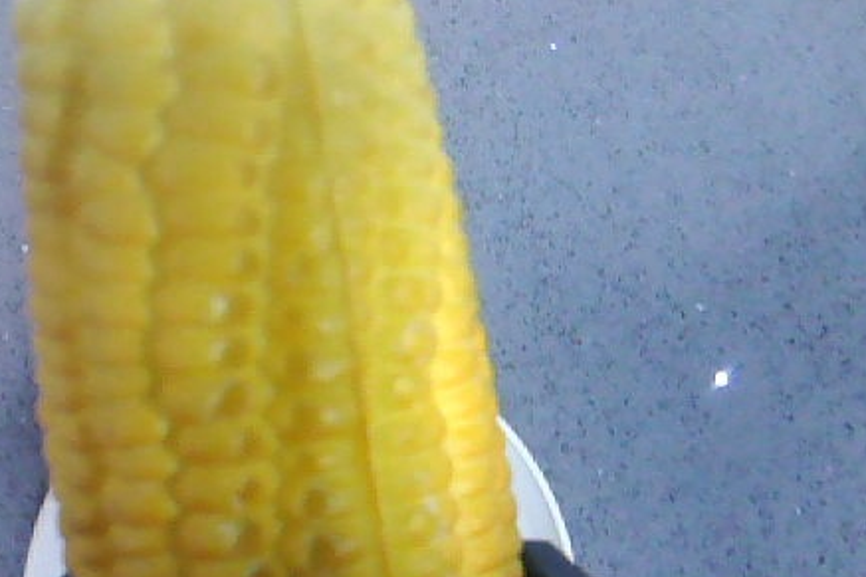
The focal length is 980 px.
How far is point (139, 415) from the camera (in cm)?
8.9
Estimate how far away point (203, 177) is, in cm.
8.6
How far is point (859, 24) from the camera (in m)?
0.492
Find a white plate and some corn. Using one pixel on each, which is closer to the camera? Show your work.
White plate: pixel (540, 518), depth ≈ 36.7 cm
Corn: pixel (270, 413), depth ≈ 8.9 cm
Comparison: 8.9 < 36.7
Closer to the camera: corn
